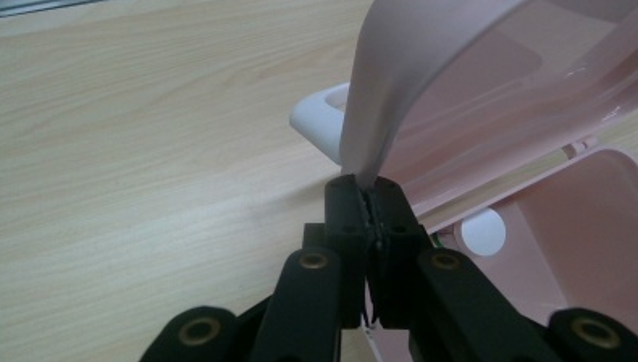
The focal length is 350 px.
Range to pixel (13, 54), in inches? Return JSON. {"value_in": 13}
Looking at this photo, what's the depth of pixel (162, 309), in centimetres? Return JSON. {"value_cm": 29}
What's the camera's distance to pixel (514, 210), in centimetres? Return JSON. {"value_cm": 35}
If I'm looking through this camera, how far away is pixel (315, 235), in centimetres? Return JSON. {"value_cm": 9}
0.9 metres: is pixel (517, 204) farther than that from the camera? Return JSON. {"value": false}
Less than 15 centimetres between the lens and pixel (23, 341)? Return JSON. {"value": false}
